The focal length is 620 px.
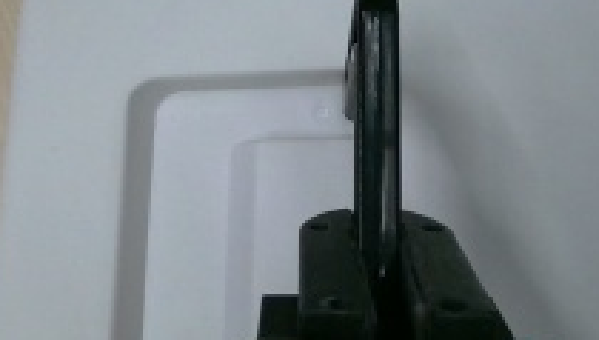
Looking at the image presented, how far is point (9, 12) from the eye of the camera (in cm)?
21.0

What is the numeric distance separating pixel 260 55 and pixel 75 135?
47 mm

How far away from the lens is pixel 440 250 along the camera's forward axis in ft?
0.284

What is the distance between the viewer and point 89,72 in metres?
0.150

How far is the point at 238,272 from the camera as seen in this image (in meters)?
0.131

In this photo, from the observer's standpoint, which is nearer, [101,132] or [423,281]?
[423,281]

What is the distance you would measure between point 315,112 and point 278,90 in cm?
1.1

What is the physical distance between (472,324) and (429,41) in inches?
3.15

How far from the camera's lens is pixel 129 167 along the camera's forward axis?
0.142m

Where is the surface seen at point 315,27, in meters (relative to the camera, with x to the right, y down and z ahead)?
(0.004, -0.032, 0.143)

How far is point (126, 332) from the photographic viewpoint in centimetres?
13.1

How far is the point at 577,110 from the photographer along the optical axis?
0.125 m

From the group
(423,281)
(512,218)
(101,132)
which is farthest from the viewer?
(101,132)

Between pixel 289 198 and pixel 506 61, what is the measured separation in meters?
0.054

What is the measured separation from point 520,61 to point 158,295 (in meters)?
0.092

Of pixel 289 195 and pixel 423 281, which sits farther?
pixel 289 195

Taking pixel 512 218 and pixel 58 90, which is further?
pixel 58 90

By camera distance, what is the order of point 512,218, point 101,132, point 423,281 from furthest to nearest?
1. point 101,132
2. point 512,218
3. point 423,281

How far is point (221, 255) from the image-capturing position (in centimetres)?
13.3

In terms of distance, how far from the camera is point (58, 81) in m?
0.152

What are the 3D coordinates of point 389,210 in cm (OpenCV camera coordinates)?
(1.3, 0.6, 8.7)

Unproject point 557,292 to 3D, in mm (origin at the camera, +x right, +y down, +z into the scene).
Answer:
(49, 24, 116)
